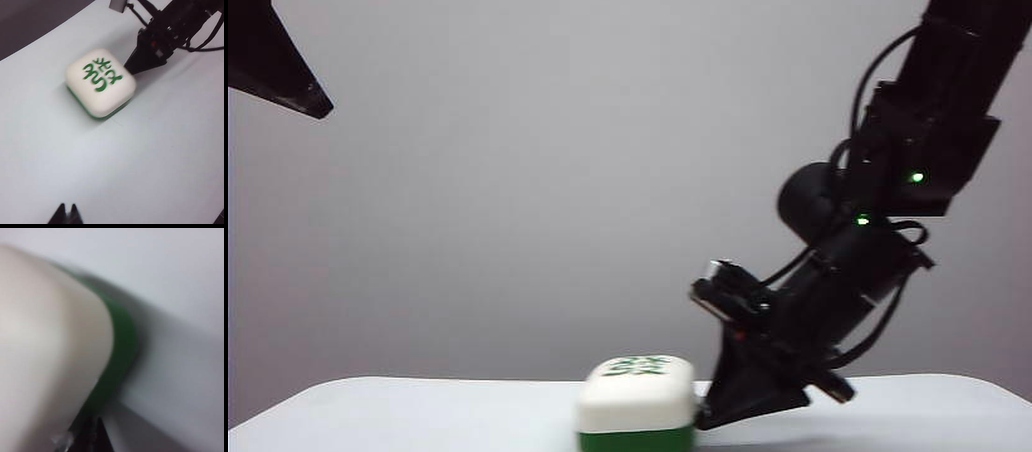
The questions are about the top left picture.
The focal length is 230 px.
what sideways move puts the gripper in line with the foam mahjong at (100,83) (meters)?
right by 0.024m
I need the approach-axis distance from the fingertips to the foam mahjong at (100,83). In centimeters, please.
26.8cm
